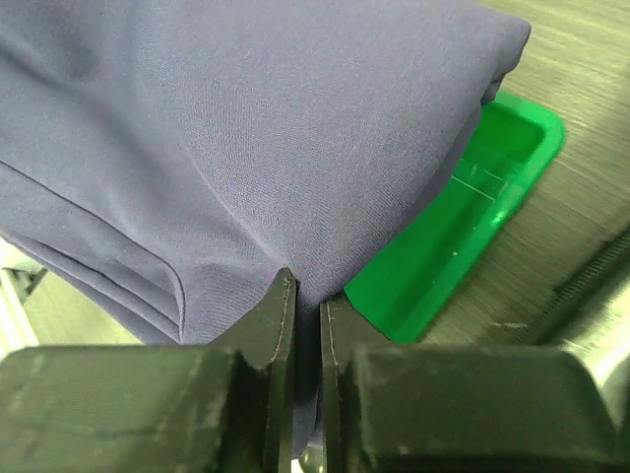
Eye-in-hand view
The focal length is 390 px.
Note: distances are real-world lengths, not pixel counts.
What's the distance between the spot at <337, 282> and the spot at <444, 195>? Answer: 0.21 meters
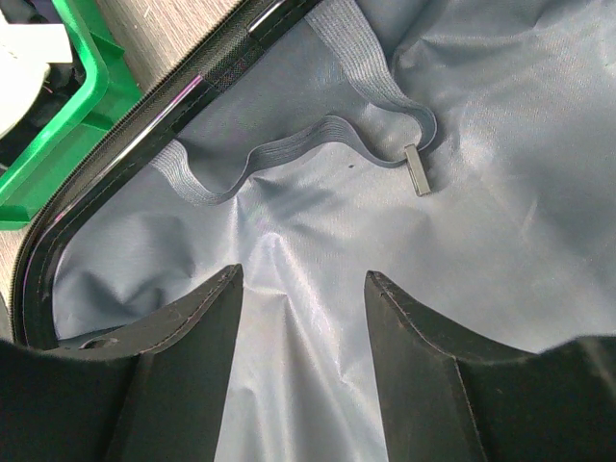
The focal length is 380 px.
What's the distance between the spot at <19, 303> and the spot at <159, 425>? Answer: 0.21 meters
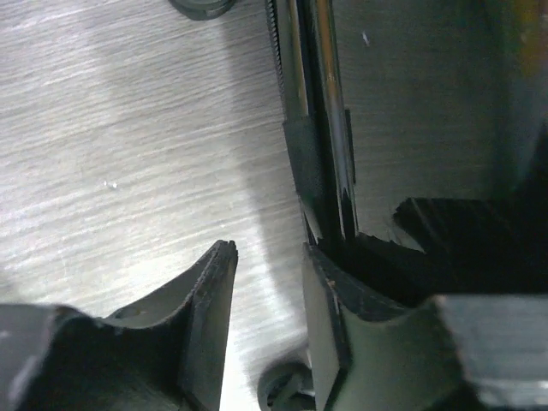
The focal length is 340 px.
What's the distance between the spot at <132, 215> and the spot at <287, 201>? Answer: 0.12 meters
